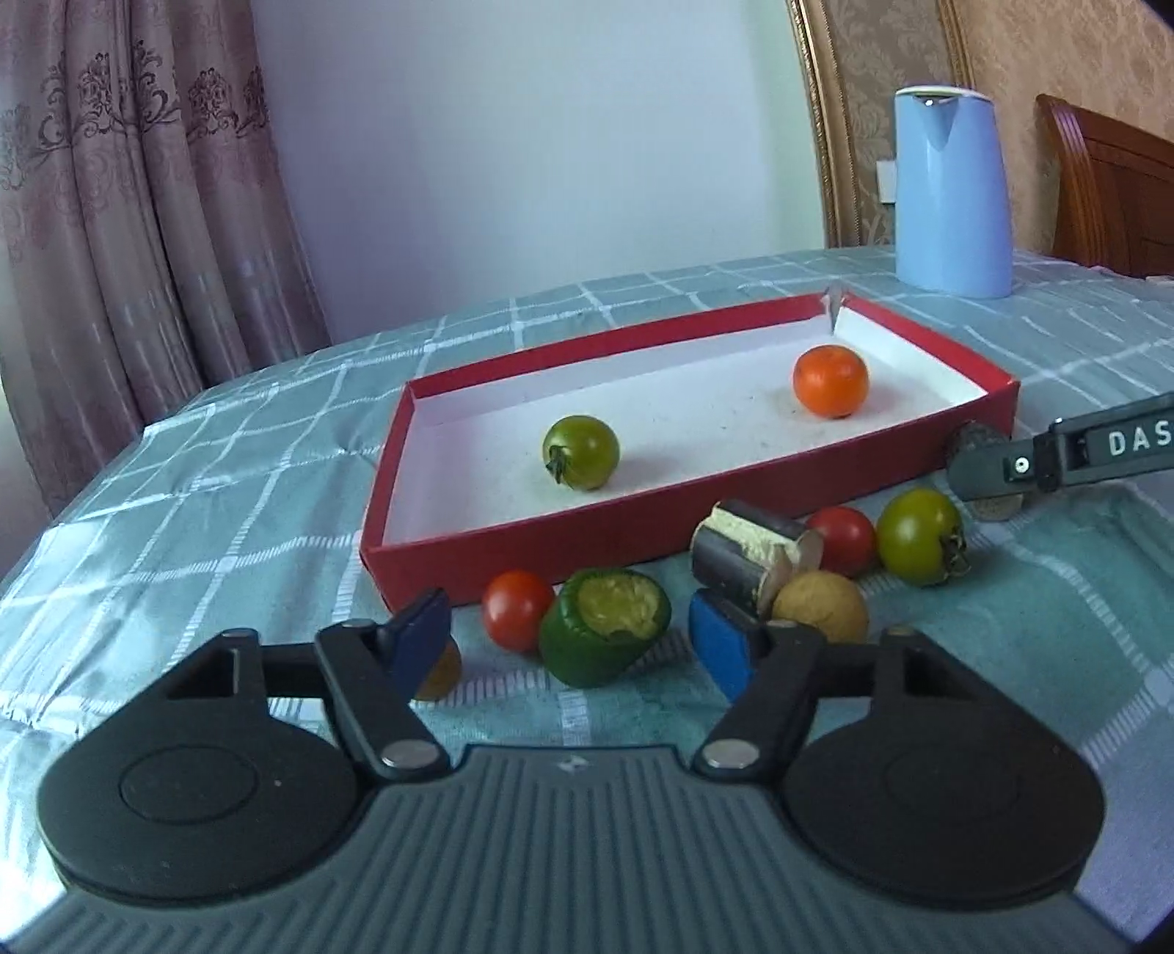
To carry something from the orange @ (829, 379) over to the green tomato @ (580, 448), which direction in the camera image does the arm travel, left or right?

Left.

If a depth cutoff kept only the closer of the red tomato @ (515, 604) and the orange @ (829, 379), would the red tomato @ (515, 604) be cut out?

No.

Which way would a fan aimed from the green tomato @ (580, 448) at the orange @ (829, 379) push the air, left or right as seen by the camera?

Right.

